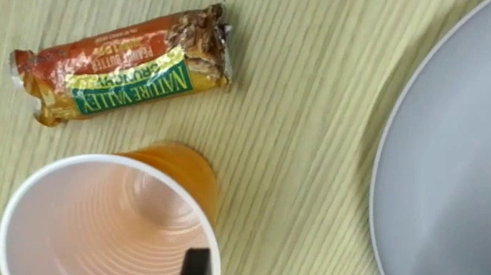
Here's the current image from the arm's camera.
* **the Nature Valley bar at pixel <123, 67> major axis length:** 5 inches.
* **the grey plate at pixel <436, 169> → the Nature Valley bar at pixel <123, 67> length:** 7 inches.
